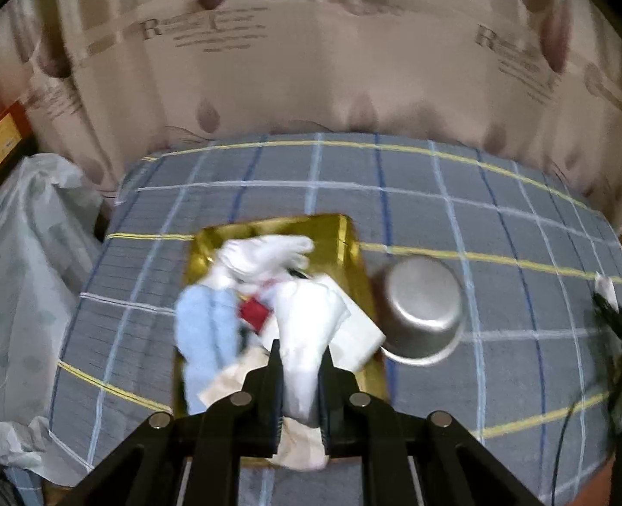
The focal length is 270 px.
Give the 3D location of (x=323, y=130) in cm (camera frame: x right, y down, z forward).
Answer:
(2.5, -23.1, 46.2)

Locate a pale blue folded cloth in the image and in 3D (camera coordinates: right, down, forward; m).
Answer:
(204, 324), at (-0.082, 0.054, 0.187)

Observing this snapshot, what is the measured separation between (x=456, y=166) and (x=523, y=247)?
0.618ft

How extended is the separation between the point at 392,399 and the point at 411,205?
0.866 ft

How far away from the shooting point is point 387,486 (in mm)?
37

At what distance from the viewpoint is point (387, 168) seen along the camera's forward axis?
408mm

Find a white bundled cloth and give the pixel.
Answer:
(308, 324)

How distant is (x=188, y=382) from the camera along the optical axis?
0.179 m

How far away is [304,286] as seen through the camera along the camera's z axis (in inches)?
4.94

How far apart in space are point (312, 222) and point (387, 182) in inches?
6.69

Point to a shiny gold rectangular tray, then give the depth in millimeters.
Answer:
[353, 254], 267 millimeters

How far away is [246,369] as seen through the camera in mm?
170

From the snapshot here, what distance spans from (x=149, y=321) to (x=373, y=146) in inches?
17.33

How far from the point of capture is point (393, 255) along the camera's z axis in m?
0.313

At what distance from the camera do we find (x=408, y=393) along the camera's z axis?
21.7cm

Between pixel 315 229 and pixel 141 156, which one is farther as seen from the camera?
pixel 141 156

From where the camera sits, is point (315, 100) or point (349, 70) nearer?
point (349, 70)

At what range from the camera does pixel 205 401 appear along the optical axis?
0.506ft

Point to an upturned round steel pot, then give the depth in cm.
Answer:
(422,311), 22.7 cm

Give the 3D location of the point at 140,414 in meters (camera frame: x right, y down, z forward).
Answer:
(-0.179, 0.166, 0.197)

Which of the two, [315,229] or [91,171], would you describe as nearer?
[315,229]
